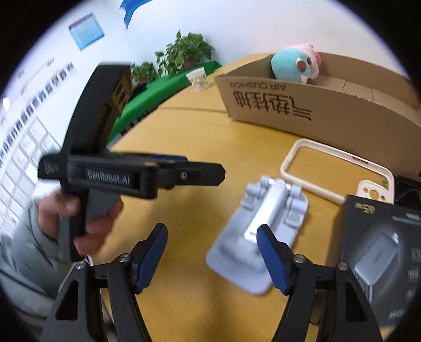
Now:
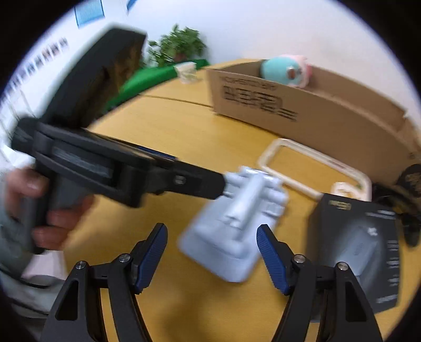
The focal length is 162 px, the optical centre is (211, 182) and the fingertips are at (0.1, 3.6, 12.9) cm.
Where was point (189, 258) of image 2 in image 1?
[216, 272]
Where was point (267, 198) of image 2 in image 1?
[287, 207]
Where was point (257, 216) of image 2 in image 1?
[278, 229]
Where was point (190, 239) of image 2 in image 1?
[217, 254]
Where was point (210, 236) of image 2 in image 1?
[234, 250]
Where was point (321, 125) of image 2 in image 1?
[338, 121]
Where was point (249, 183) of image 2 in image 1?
[268, 193]
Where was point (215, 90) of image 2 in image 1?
[226, 97]
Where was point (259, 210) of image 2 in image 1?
[280, 222]
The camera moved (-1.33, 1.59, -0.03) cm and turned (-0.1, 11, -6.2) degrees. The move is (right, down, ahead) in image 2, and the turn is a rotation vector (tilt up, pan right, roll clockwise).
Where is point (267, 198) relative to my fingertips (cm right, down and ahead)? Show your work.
Match in image 1: (287, 207)
Lens distortion: too large to triangulate
Depth by eye ≈ 15.1 cm
Right of the camera ≈ 5.4 cm
Down from the camera ≈ 1.6 cm
Offset = (right, down, depth) - fingertips = (5.4, 1.6, 15.1) - (0.1, 3.6, 12.9) = (5.3, -2.0, 2.2) cm
Would closing now pinch that exact spot? no
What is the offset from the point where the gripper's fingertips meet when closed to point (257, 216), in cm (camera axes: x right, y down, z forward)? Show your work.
Match in image 1: (278, 229)
Lens distortion: too large to triangulate
Depth by eye ≈ 14.5 cm
Right of the camera ≈ 4.3 cm
Down from the camera ≈ 3.2 cm
Offset = (right, down, depth) - fingertips = (4.3, 3.2, 14.5) - (0.1, 3.6, 12.9) = (4.2, -0.4, 1.6) cm
Would closing now pinch that exact spot? no
